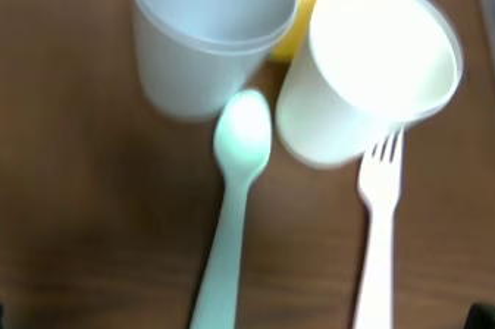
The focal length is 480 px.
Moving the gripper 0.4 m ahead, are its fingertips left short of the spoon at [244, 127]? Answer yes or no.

no

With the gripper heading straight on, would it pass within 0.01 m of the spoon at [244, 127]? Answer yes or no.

no

